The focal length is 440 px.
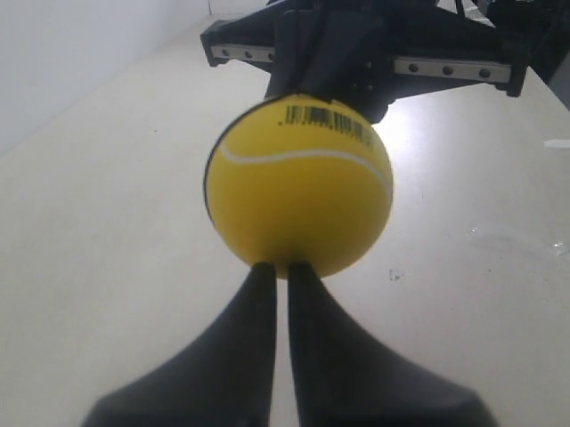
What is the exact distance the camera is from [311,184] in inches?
4.91

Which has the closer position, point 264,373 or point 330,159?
point 264,373

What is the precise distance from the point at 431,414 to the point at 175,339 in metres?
0.27

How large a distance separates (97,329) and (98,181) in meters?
0.21

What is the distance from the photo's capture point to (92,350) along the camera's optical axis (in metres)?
0.29

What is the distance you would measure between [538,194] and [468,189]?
0.06 metres

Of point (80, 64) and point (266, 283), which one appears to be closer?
point (266, 283)

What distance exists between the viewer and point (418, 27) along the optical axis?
186 millimetres

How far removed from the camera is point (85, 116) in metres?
0.62

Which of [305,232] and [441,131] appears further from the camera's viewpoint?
[441,131]

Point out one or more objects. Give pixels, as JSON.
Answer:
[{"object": "barcode", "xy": [326, 120]}]

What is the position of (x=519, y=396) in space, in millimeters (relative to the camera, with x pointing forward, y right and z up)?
(250, 134, -115)

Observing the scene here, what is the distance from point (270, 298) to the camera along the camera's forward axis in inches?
3.74

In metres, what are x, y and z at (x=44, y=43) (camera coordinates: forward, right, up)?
(0.571, -0.308, 0.194)

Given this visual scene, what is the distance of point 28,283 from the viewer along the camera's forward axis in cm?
35.2

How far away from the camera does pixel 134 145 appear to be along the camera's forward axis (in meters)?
0.54

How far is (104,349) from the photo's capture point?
29.5 centimetres

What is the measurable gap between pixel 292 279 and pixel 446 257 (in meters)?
0.27
